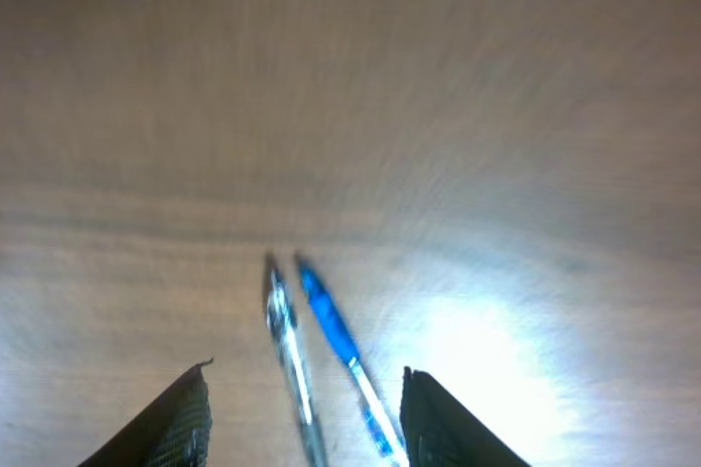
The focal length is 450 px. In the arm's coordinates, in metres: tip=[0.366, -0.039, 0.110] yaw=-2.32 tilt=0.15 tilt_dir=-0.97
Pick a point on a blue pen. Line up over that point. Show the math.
Blue pen: pixel (387, 437)
Where the gripper would land: (301, 229)
Offset right in the picture ≈ 0.048 m
Offset up in the picture ≈ -0.121 m
Picture right, in the arm's axes = (cos(yaw), sin(yaw)) = (cos(-2.32), sin(-2.32)) = (-0.681, -0.732)
Picture up, in the arm's axes = (-sin(yaw), cos(yaw)) = (0.732, -0.681)
Move = offset right × picture right + offset up × picture up = 0.048 × (-0.681, -0.732) + (-0.121) × (0.732, -0.681) = (-0.121, 0.047) m
New position = tip + move = (0.366, -0.039) + (-0.121, 0.047) = (0.245, 0.008) m
Distance to move = √((-0.121)² + 0.047²) = 0.130 m
Lined up before moving (within 0.02 m)? 0.130 ≥ 0.02, so no
